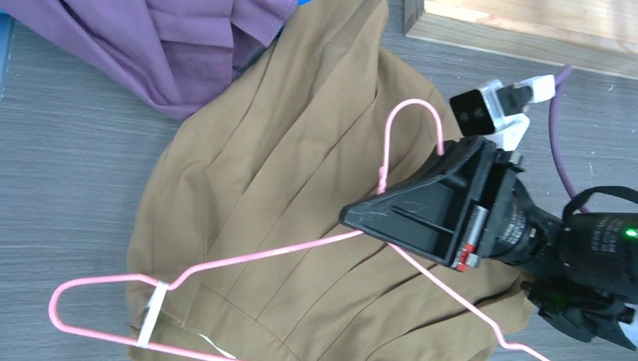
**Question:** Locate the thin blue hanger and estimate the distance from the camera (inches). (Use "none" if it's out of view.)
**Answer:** none

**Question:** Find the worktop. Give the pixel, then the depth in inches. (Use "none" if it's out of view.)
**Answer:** x=68, y=151, 12.5 inches

